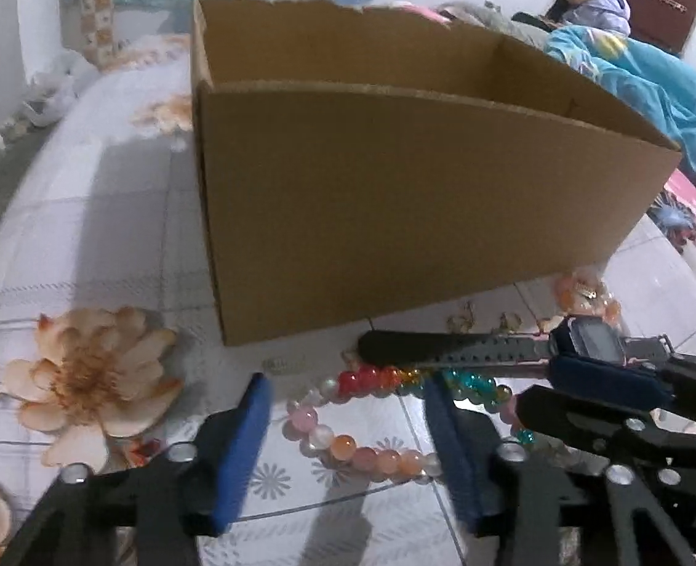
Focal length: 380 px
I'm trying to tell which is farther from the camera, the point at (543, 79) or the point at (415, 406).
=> the point at (543, 79)
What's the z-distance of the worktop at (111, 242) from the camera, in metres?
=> 0.184 meters
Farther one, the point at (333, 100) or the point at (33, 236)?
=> the point at (33, 236)
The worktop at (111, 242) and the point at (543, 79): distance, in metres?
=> 0.371 meters
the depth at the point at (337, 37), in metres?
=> 0.272 meters
